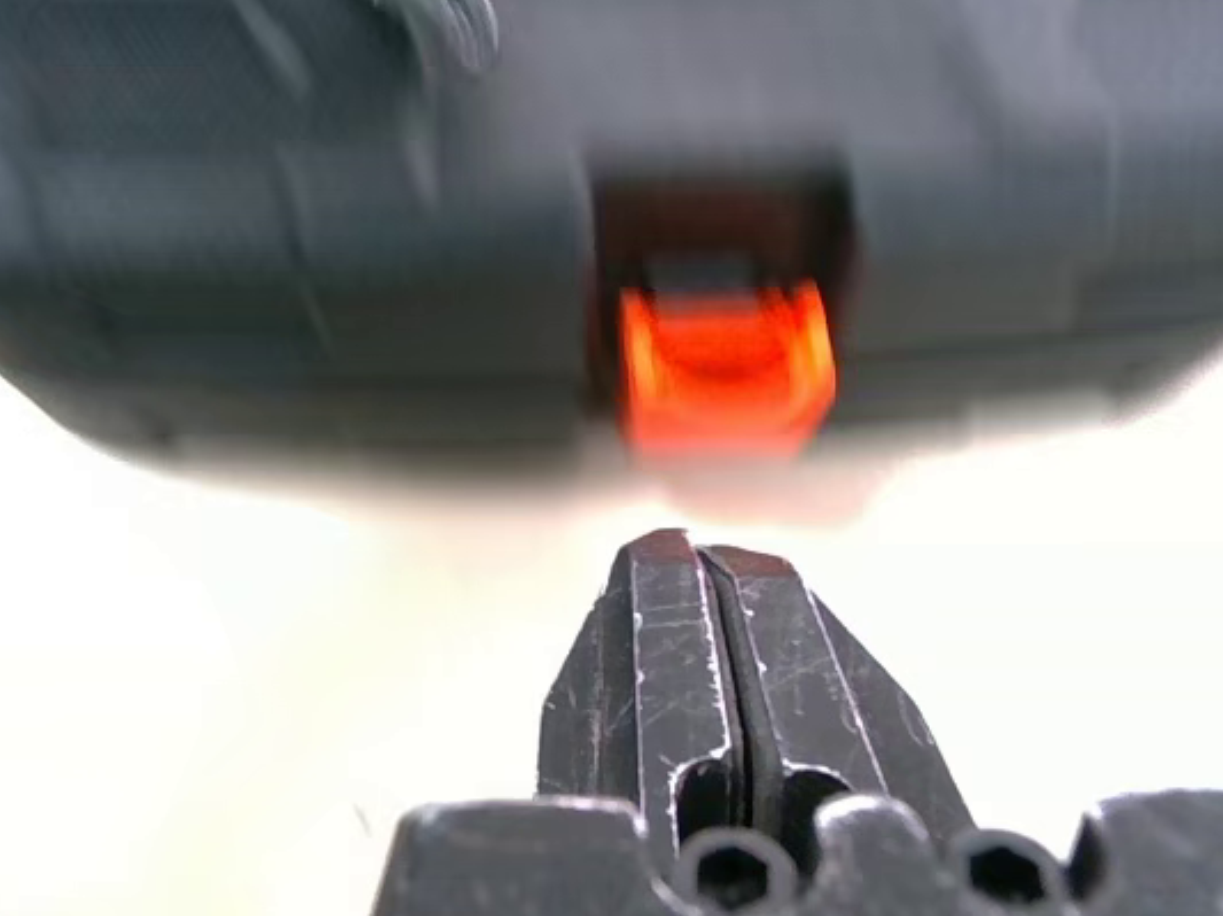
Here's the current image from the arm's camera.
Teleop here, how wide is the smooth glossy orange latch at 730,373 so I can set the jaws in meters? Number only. 0.032
